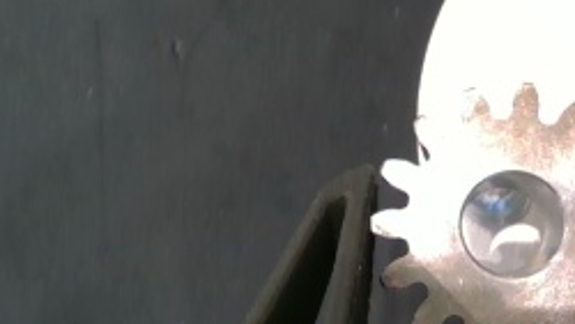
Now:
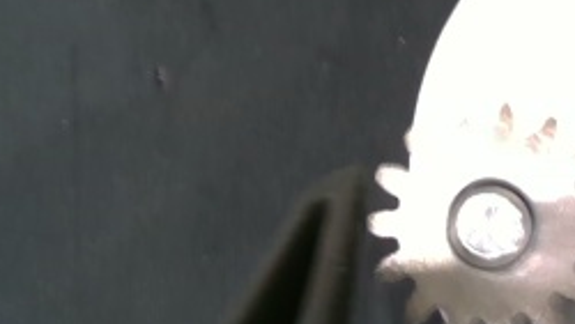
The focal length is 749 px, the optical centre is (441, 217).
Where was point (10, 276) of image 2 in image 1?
[38, 236]
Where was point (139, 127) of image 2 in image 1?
[157, 95]
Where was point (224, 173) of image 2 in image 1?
[237, 135]
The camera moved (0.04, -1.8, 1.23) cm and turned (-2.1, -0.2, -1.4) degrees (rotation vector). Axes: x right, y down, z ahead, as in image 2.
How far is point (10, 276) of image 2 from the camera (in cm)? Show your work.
In image 1: (38, 236)
Lens distortion: small
Without the rotation = (38, 236) rotated by (2.1, 0.2, 1.4) degrees = (41, 199)
Parallax in y = 199 − 276 = -77 px
Pixels from centre = 199 − 217 = -18 px
Depth = (focal length × move down − pixels from centre × move ahead) / parallax = (749 × (-1.8) − (-18) × 1.23) / (-77) = (-1348.2 − (-22.14)) / (-77) = -1326.06 / (-77) = 17.2 cm
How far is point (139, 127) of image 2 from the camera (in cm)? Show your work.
In image 1: (157, 95)
Lens distortion: small
Without the rotation = (157, 95) rotated by (2.1, 0.2, 1.4) degrees = (161, 60)
Parallax in y = 60 − 127 = -67 px
Pixels from centre = 60 − 217 = -157 px
Depth = (focal length × move down − pixels from centre × move ahead) / parallax = (749 × (-1.8) − (-157) × 1.23) / (-67) = (-1348.2 − (-193.11)) / (-67) = -1155.09 / (-67) = 17.2 cm
